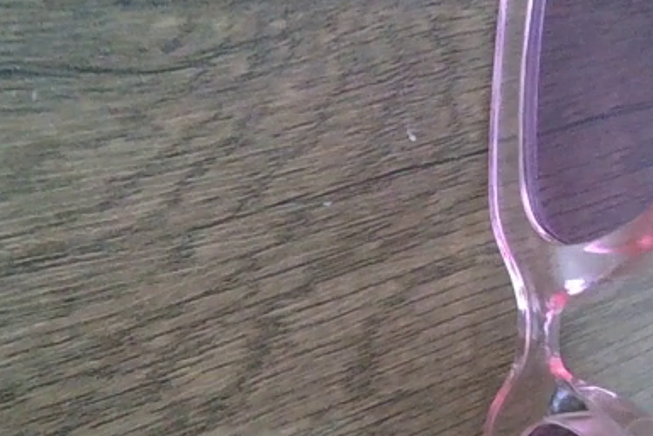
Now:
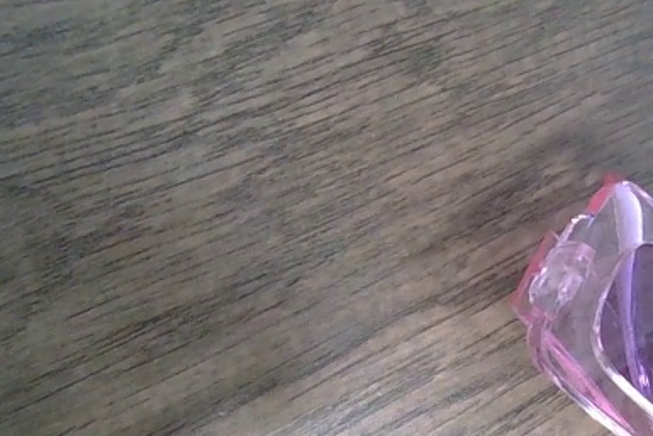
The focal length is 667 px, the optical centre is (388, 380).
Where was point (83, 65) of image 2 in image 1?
out of view
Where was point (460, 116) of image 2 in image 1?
out of view
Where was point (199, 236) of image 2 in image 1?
out of view
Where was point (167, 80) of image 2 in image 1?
out of view
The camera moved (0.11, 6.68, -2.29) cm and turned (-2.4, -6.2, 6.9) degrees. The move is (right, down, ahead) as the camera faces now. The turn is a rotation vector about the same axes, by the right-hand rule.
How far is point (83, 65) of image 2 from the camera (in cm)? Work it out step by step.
Match in image 1: out of view, so can't triangulate
Estimated depth ≈ 10.5 cm
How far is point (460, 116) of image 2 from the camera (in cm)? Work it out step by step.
Match in image 1: out of view, so can't triangulate
Estimated depth ≈ 13.0 cm
